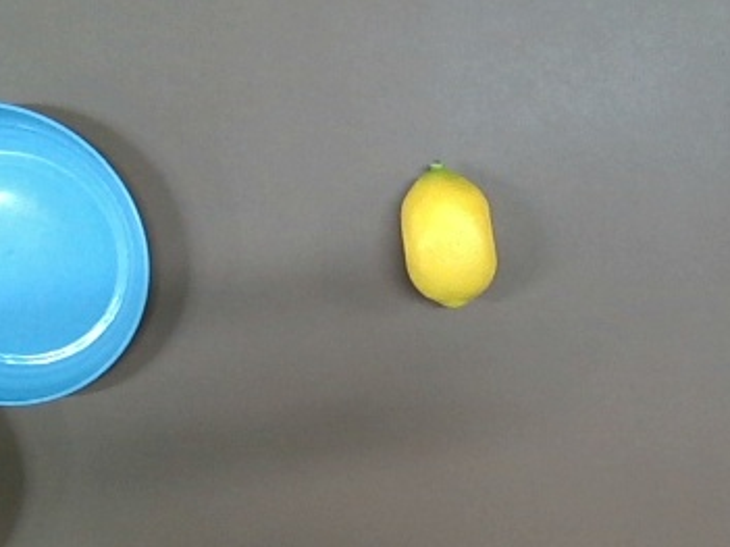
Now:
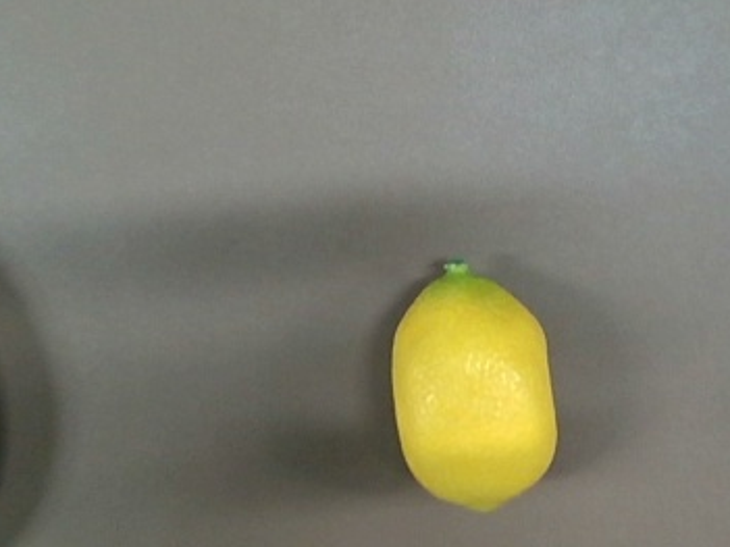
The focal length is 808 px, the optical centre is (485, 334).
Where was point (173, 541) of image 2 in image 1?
[261, 350]
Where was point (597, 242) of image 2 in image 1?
[519, 154]
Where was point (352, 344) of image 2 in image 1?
[374, 219]
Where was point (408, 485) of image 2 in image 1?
[408, 308]
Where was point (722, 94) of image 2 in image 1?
[588, 66]
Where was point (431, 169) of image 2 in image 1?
[420, 111]
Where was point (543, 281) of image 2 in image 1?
[488, 178]
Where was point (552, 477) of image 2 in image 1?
[496, 301]
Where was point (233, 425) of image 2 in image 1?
[300, 272]
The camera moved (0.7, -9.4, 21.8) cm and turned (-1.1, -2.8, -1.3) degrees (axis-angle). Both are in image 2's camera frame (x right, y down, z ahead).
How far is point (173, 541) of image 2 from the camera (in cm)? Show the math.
In image 1: (261, 350)
Lens distortion: small
With the camera's turn undone = (261, 350) rotated by (1.1, 2.8, 1.3) degrees = (303, 330)
Parallax in y = 330 - 541 = -211 px
Pixels from centre = 330 - 334 = -4 px
Depth = (focal length · move down - pixels from centre · move ahead) / parallax = (808 · (-9.4) - (-4) · 21.8) / (-211) = (-7595.2 - (-87.2)) / (-211) = -7508 / (-211) = 35.6 cm
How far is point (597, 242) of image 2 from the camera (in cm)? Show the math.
In image 1: (519, 154)
Lens distortion: small
With the camera's turn undone = (519, 154) rotated by (1.1, 2.8, 1.3) degrees = (563, 138)
Parallax in y = 138 - 242 = -104 px
Pixels from centre = 138 - 334 = -196 px
Depth = (focal length · move down - pixels from centre · move ahead) / parallax = (808 · (-9.4) - (-196) · 21.8) / (-104) = (-7595.2 - (-4272.8)) / (-104) = -3322.4 / (-104) = 31.9 cm
